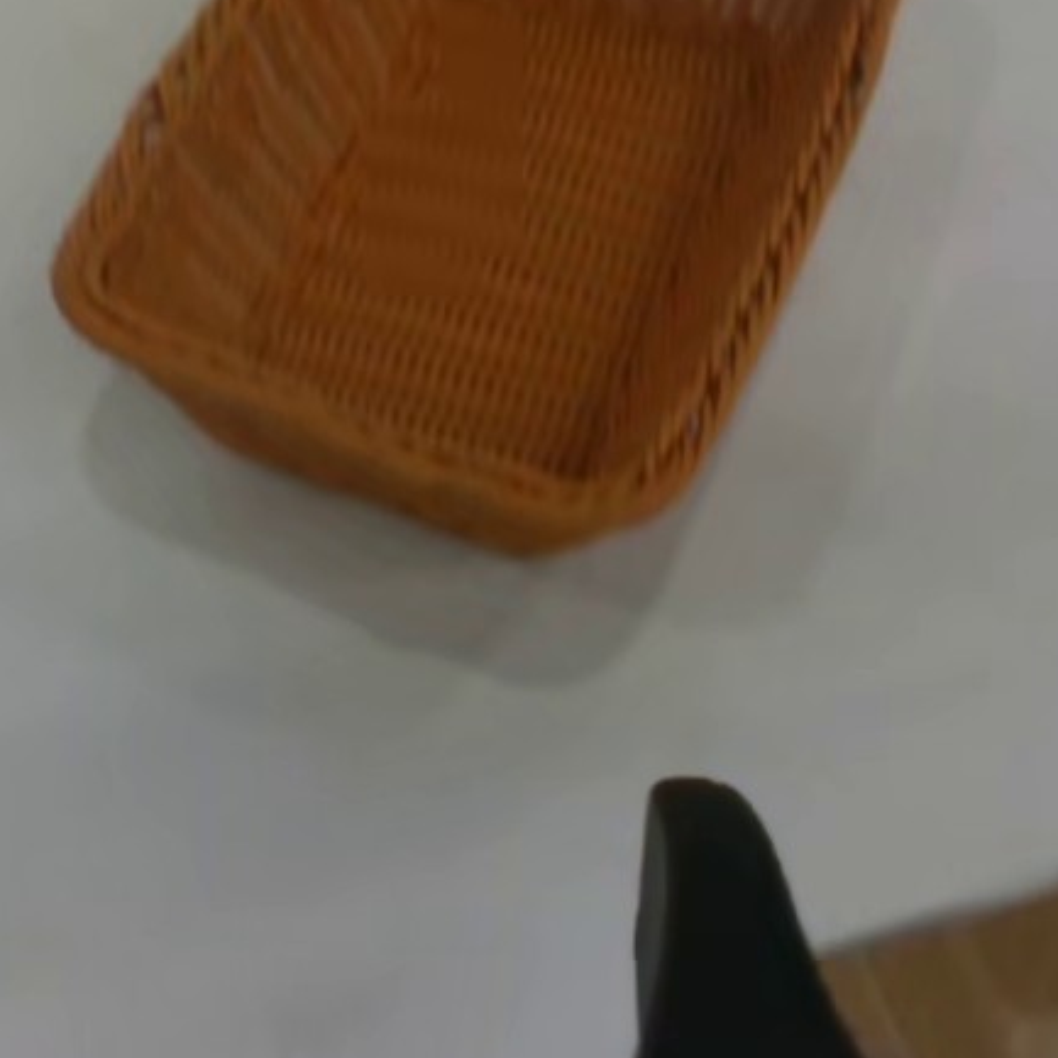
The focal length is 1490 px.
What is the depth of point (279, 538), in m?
0.511
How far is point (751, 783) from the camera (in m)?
0.463
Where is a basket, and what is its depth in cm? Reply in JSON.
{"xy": [450, 218], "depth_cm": 55.4}
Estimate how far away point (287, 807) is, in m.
0.465
